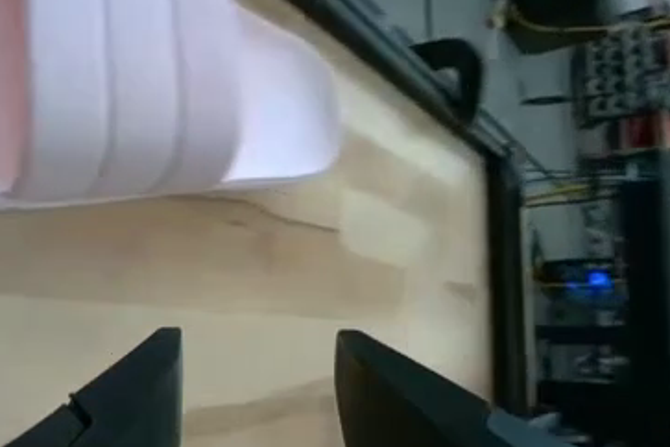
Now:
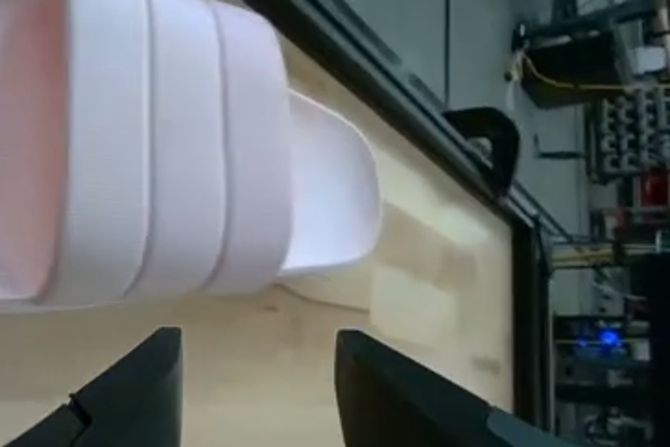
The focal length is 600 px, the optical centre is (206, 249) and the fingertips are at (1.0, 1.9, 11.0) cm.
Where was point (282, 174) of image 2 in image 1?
[230, 83]
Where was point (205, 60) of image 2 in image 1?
out of view
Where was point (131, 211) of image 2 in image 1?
[90, 114]
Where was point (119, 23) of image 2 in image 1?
out of view
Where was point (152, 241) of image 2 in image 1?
[111, 142]
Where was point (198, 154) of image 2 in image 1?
[149, 61]
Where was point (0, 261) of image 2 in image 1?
out of view
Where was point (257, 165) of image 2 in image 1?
[206, 73]
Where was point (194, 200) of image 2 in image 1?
[148, 105]
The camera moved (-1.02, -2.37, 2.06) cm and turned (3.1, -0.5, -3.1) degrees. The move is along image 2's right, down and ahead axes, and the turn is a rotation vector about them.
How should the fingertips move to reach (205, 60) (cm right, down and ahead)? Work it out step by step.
Match in image 1: out of view, so can't triangulate
Depth by eye: about 17.5 cm
Right of the camera = (x - centre x) * depth / focal length = (205 - 206) * 17.5 / 600 = 0.0 cm
Down from the camera = (y - centre y) * depth / focal length = (60 - 249) * 17.5 / 600 = -5.5 cm
From the fingertips = (right, down, depth) - fingertips = (0.0, -5.5, 17.5) - (1.0, 1.9, 11.0) = (-1.0, -7.4, 6.5) cm
Between the fingers? no
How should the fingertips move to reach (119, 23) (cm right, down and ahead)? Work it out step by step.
Match in image 1: out of view, so can't triangulate
Depth by eye: about 16.2 cm
Right of the camera = (x - centre x) * depth / focal length = (119 - 206) * 16.2 / 600 = -2.3 cm
Down from the camera = (y - centre y) * depth / focal length = (23 - 249) * 16.2 / 600 = -6.1 cm
From the fingertips = (right, down, depth) - fingertips = (-2.3, -6.1, 16.2) - (1.0, 1.9, 11.0) = (-3.3, -8.0, 5.2) cm
Between the fingers? no
